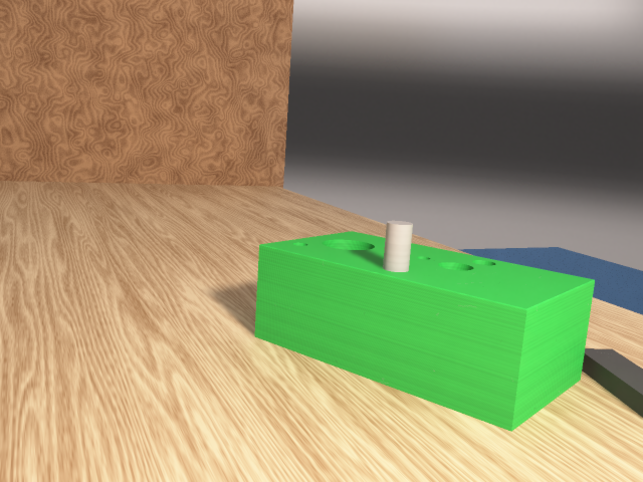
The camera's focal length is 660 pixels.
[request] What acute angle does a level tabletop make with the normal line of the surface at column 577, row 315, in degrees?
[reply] 0 degrees
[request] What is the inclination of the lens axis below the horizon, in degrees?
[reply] 11 degrees
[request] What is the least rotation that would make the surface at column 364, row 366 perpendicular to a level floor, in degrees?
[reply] 0 degrees
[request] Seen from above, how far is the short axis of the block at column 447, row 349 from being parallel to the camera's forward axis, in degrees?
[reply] 40 degrees
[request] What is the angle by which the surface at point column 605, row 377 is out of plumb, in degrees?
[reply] 1 degree
